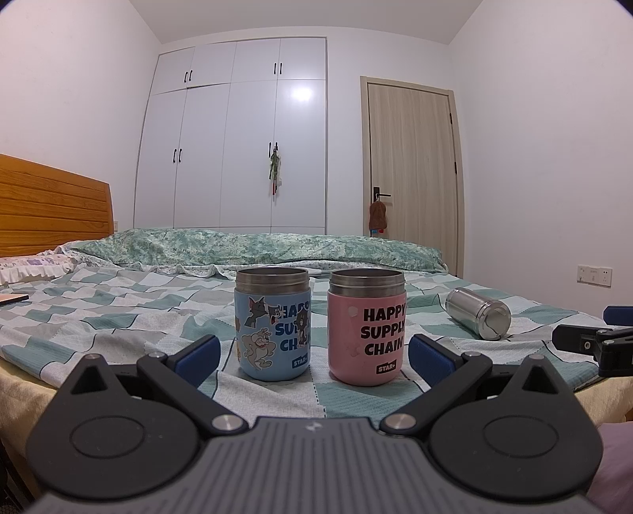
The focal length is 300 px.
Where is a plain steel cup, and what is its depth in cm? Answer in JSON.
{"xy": [478, 318], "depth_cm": 39.4}
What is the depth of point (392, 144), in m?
2.329
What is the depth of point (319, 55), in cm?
224.3
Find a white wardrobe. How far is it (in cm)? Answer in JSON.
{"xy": [233, 138], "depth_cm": 227.7}
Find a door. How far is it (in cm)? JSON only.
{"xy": [411, 158], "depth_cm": 234.3}
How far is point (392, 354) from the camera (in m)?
0.274
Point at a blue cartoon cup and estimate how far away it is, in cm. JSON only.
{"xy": [272, 323], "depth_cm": 27.7}
